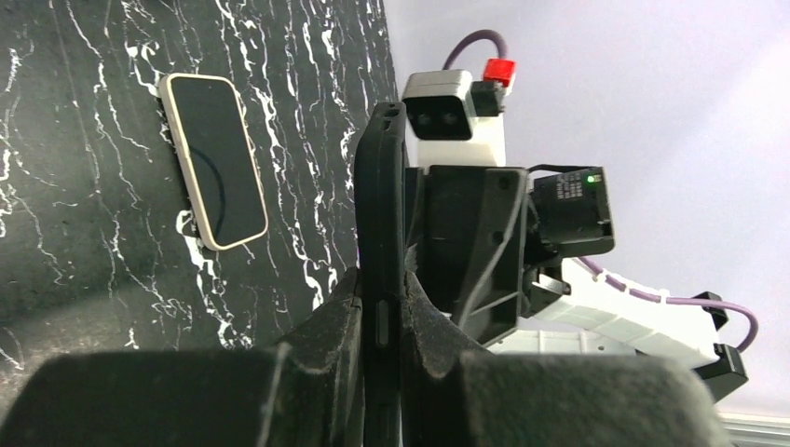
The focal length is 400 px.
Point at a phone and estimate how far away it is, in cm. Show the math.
Location: (201, 104)
Edge pixels: (193, 74), (238, 245)
Apparent span = √((238 - 193)² + (245 - 74)²) = 177 px
Actual span ≈ 15.2 cm
Depth = focal length × actual span / apparent span = 400 × 15.2 / 177 = 34.4 cm
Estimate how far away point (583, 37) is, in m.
0.667
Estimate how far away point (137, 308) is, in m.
0.289
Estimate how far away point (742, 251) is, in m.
0.647
